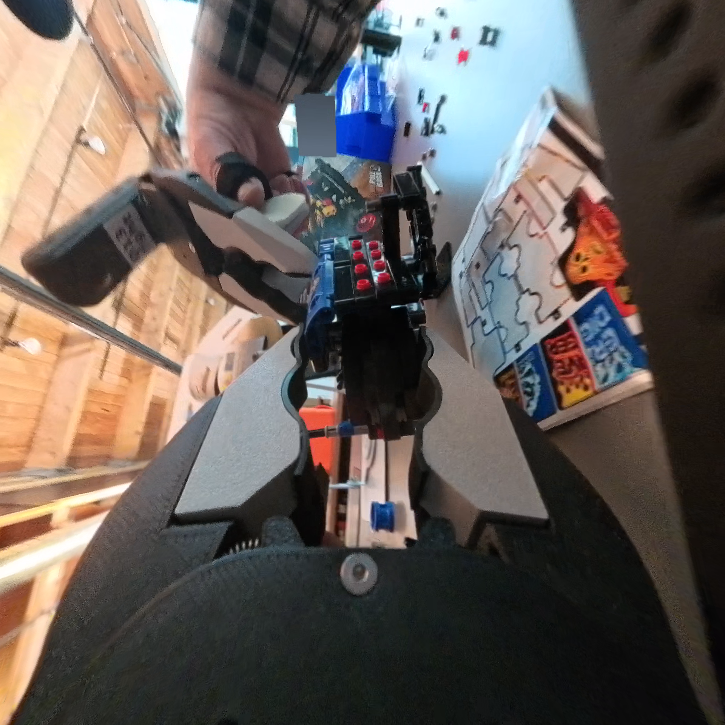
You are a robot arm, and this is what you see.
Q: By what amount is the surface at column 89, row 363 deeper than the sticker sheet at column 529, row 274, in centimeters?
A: 300.2 cm
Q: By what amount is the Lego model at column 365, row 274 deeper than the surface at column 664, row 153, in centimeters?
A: 6.3 cm
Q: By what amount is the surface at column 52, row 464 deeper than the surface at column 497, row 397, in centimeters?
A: 275.6 cm
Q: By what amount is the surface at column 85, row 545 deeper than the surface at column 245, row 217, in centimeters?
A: 233.1 cm
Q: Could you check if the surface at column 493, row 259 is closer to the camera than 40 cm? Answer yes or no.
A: yes
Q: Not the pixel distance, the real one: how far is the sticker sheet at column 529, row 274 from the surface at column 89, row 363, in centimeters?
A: 416.9 cm
